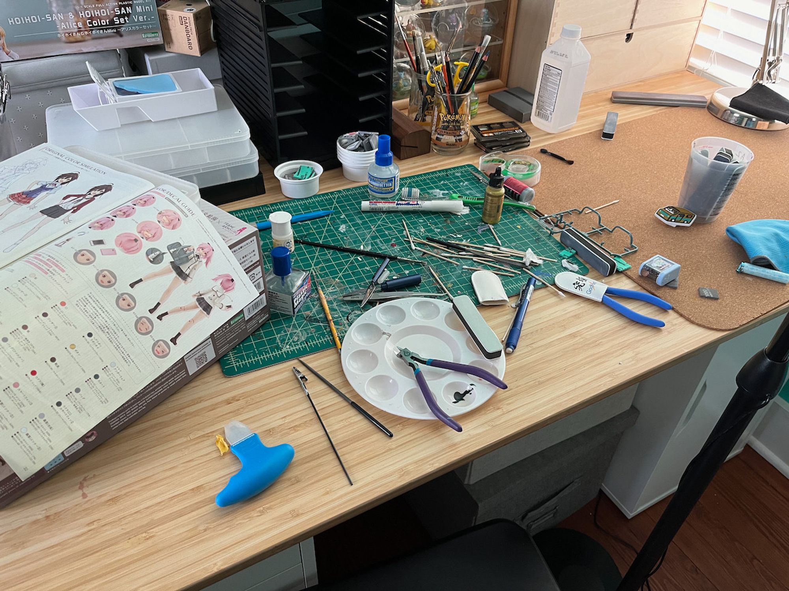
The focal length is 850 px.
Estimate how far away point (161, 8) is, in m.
1.171
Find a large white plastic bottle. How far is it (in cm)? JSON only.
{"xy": [561, 82], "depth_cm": 126.6}
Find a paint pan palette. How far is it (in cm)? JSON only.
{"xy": [422, 340], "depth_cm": 93.6}
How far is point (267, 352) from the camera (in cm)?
92.1
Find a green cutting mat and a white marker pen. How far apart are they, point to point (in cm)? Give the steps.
Green cutting mat: at (362, 268), depth ≈ 102.2 cm
White marker pen: at (413, 205), depth ≈ 112.0 cm
Offset across the image ≈ 10.7 cm
Depth offset = 112.0 - 102.2 = 9.8 cm
Total distance = √(offset across the image² + depth offset²) = √(10.7² + 9.8²) = 14.5 cm
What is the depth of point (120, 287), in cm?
82.2
